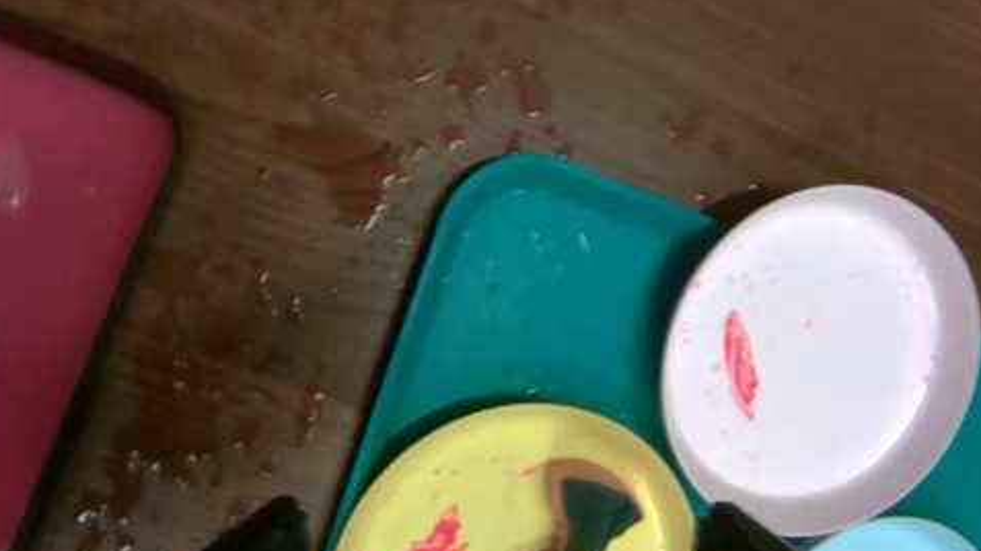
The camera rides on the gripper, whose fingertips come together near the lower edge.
Q1. How far off is the teal tray seen at (564, 253) from the hand's fingertips?
(1) 9.8 inches (2) 16.0 inches
A1. 1

Q2. How far apart sideways are the gripper tips and the white plate seen at (838, 276), and in what direction?
(1) right by 7.0 inches (2) left by 7.0 inches
A2. 1

Q3. If we only count the gripper's forward direction, how far is the white plate seen at (838, 276) from the fingertips?
(1) 10.0 inches (2) 5.1 inches
A3. 1

